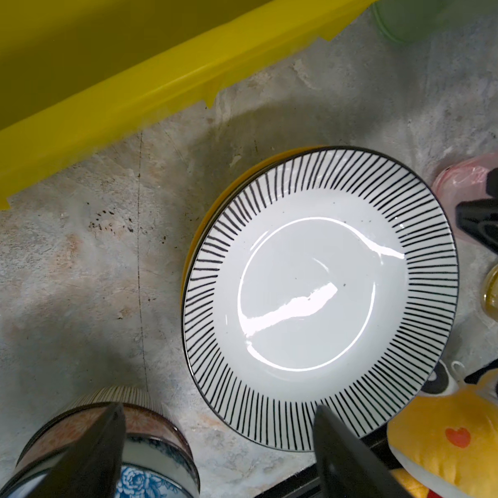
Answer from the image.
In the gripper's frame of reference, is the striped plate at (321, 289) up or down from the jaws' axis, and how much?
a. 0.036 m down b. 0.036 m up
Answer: a
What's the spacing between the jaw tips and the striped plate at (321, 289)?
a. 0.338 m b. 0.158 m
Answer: b
